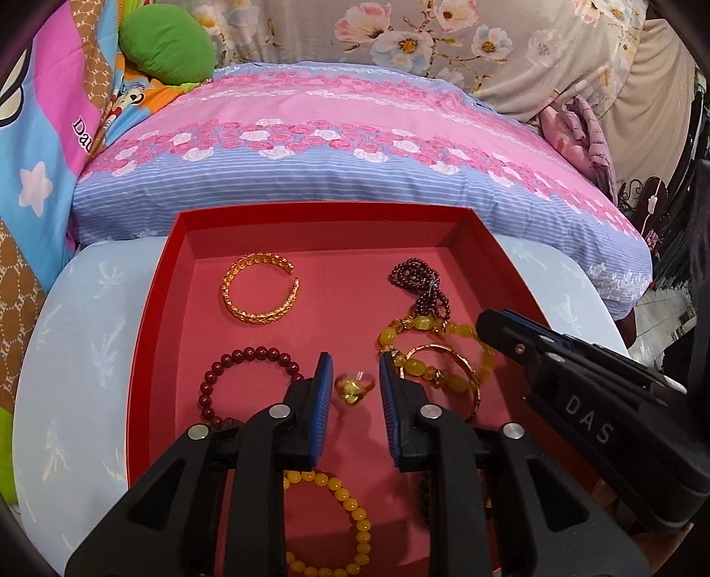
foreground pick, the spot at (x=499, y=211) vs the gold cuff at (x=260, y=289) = The gold cuff at (x=260, y=289).
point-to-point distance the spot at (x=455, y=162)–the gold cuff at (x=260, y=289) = 28.5 cm.
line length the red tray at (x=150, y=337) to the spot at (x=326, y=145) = 26.7 cm.
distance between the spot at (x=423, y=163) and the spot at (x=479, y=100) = 87.4 cm.
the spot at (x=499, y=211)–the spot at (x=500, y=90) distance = 88.9 cm.
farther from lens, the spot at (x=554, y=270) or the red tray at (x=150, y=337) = The spot at (x=554, y=270).
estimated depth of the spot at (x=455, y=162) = 31.1 cm.
